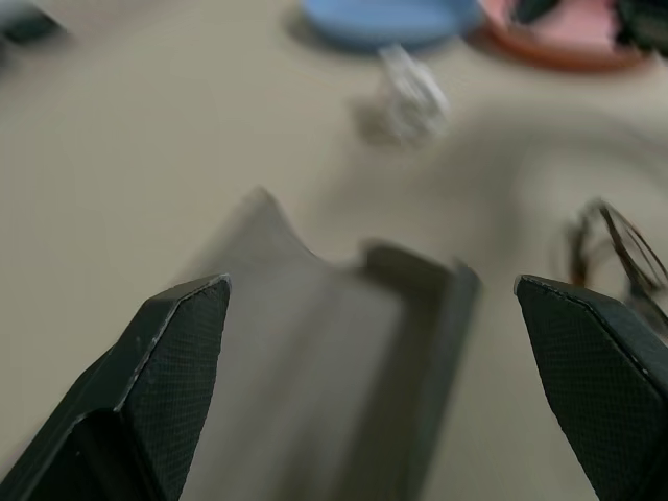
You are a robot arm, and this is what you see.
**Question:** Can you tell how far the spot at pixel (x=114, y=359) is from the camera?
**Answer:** 0.063 meters

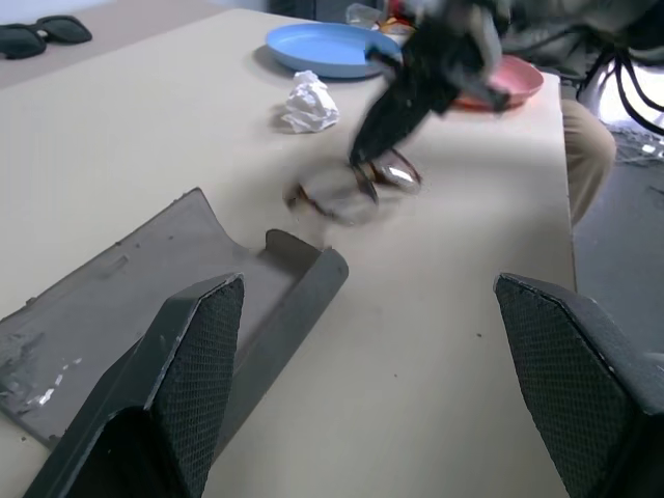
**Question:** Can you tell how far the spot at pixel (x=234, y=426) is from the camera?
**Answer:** 0.185 meters

